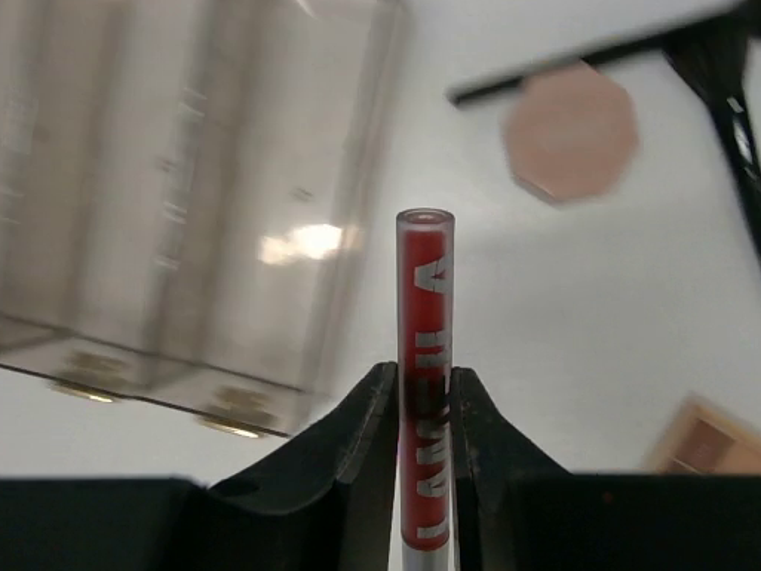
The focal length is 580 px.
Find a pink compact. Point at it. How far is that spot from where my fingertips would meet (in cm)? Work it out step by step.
Where the fingertips would meet: at (427, 376), depth ≈ 14.9 cm
Pink compact: at (573, 131), depth ≈ 26.8 cm
Ahead = object depth - fingertip depth = 26.8 - 14.9 = 11.9 cm
Right of the fingertips ≈ 6.3 cm
Down from the fingertips ≈ -10.0 cm
Straight-line distance = sqrt(ahead^2 + right^2 + down^2) = sqrt(11.9^2 + 6.3^2 + (-10.0)^2) = 16.8 cm
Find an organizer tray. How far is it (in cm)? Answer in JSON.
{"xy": [202, 168], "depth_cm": 30.4}
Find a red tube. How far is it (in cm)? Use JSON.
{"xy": [427, 316], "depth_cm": 12.8}
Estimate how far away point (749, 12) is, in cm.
27.9
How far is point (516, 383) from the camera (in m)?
0.314
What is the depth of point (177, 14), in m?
0.291
